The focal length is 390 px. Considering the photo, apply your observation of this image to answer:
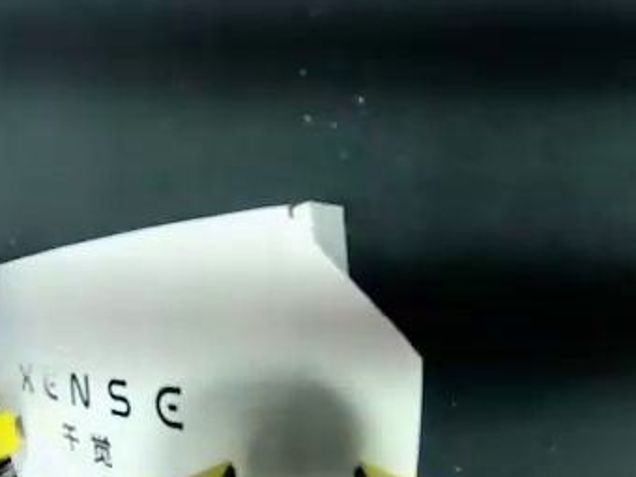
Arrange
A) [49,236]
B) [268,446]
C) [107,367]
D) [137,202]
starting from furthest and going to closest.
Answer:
[49,236] → [137,202] → [107,367] → [268,446]

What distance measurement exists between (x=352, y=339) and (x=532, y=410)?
0.084 m

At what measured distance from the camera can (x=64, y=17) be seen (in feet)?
0.676

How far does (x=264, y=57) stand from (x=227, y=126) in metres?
0.036

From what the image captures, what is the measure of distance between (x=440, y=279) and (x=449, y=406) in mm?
52

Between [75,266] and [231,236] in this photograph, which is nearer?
[231,236]

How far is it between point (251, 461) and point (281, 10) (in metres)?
0.186

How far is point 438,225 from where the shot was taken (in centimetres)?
14.0

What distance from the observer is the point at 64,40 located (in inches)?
8.09

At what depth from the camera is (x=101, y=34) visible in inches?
7.57

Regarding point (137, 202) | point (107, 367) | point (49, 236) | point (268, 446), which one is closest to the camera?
point (268, 446)

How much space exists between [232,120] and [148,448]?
5.69 inches

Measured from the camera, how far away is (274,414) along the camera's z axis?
0.396 feet

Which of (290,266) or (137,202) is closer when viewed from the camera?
(290,266)

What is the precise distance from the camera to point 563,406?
4.88 inches

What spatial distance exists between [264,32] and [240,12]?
2.0 centimetres

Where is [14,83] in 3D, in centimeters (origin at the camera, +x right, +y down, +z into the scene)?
(-23.7, -14.3, 23.0)

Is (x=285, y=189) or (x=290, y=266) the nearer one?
(x=290, y=266)

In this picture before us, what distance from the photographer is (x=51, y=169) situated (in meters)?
0.212

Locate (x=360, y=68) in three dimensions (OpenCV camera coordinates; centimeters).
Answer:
(1.7, -6.9, 14.6)

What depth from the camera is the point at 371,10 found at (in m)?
0.143

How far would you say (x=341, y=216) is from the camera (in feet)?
0.494

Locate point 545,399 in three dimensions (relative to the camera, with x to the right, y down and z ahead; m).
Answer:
(0.092, 0.058, 0.127)
